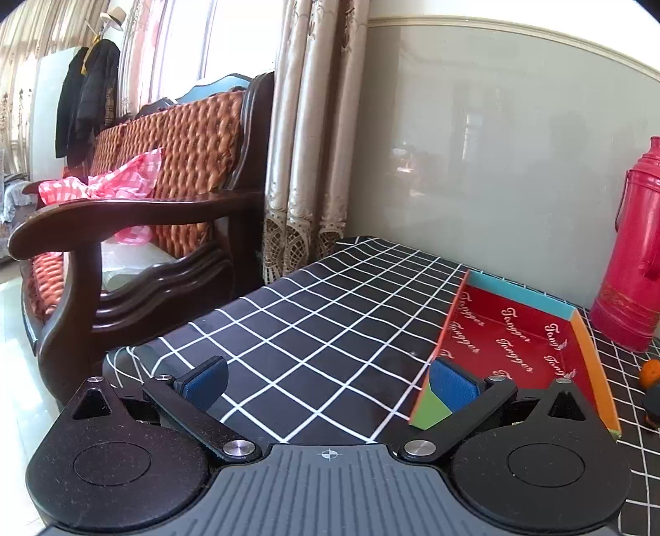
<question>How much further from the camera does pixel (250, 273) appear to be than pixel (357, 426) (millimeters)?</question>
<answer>Approximately 536 mm</answer>
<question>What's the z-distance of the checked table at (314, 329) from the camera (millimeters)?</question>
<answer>Approximately 312 mm</answer>
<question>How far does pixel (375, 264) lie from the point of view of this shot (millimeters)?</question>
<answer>Approximately 503 mm</answer>
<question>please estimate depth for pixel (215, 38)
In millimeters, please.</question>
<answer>Approximately 913 mm</answer>
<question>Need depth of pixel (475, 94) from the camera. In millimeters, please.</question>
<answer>Approximately 475 mm</answer>
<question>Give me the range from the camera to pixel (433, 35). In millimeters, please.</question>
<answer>Approximately 469 mm</answer>
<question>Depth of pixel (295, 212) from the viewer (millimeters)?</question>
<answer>Approximately 598 mm</answer>
